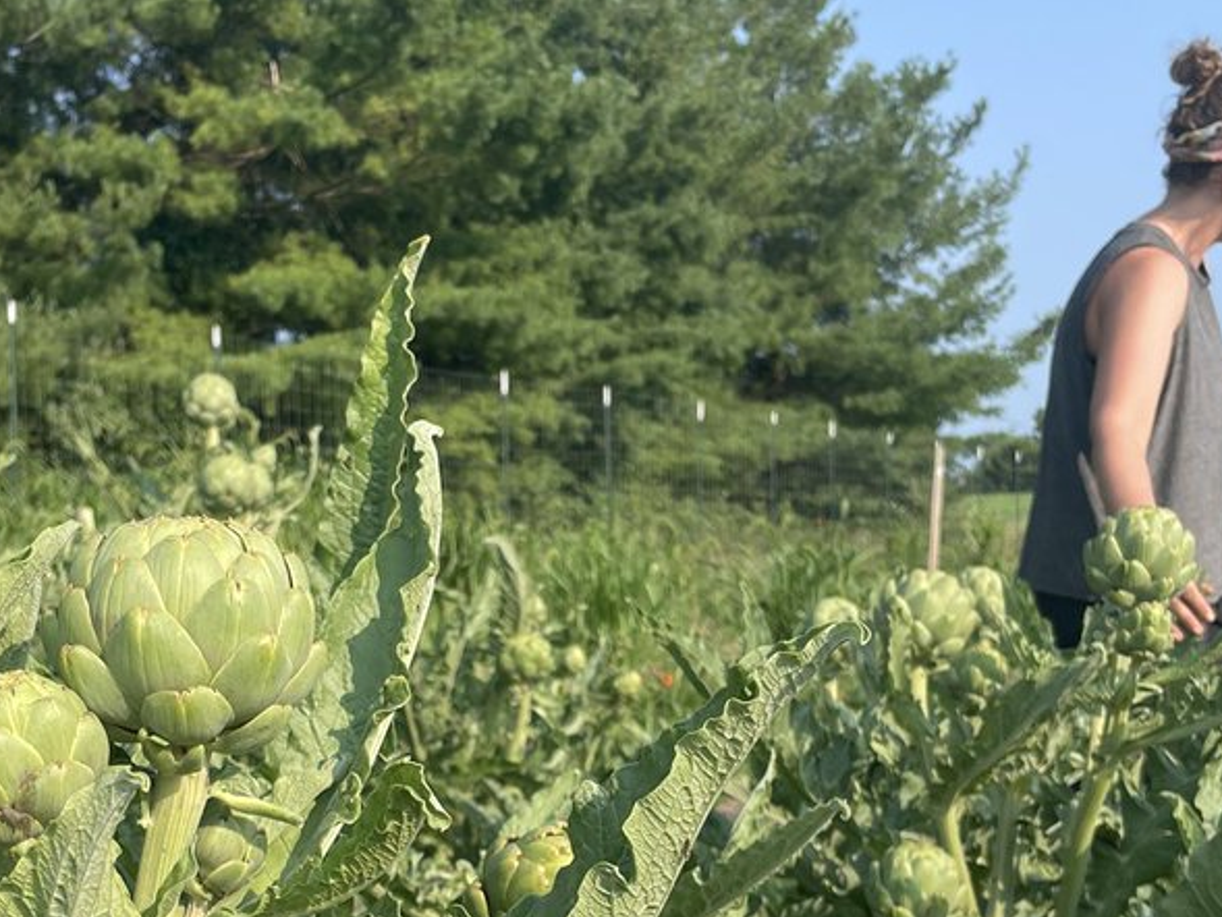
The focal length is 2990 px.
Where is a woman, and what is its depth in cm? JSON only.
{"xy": [1171, 353], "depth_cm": 398.1}
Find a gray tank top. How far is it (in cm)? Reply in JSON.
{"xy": [1175, 434], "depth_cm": 401.0}
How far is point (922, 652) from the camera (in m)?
3.153
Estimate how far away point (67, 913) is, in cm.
167.3
